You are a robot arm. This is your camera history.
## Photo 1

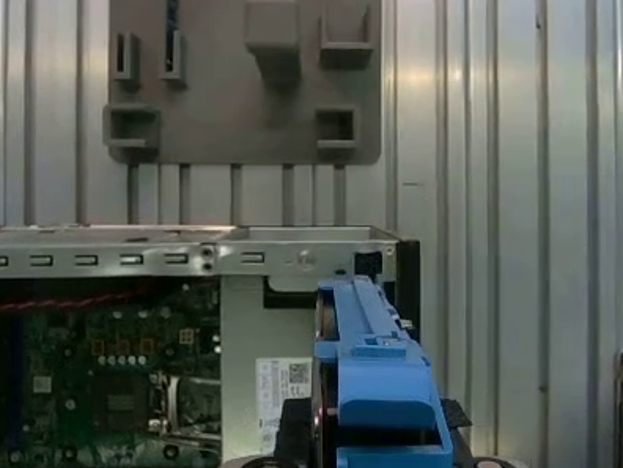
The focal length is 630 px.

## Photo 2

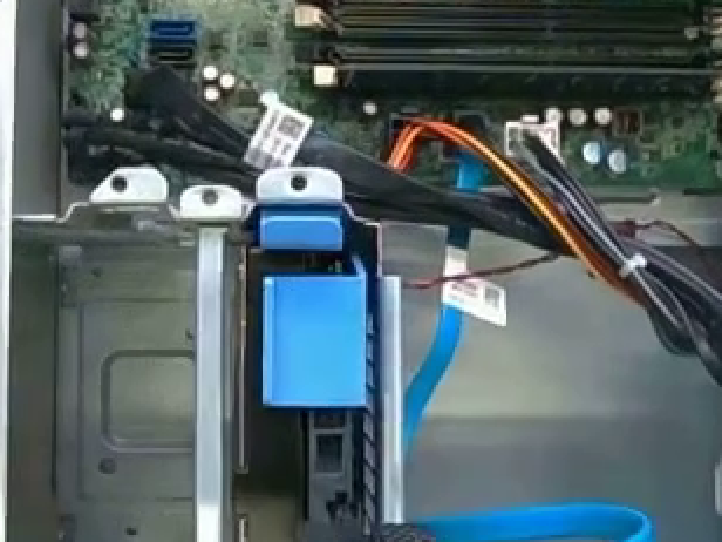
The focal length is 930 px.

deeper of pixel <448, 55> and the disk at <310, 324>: Pixel <448, 55>.
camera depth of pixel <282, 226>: 183mm.
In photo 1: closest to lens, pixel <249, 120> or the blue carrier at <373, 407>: The blue carrier at <373, 407>.
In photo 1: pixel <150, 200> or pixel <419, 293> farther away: Pixel <150, 200>.
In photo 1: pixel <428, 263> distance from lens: 484mm.
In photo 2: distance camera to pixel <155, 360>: 337mm.
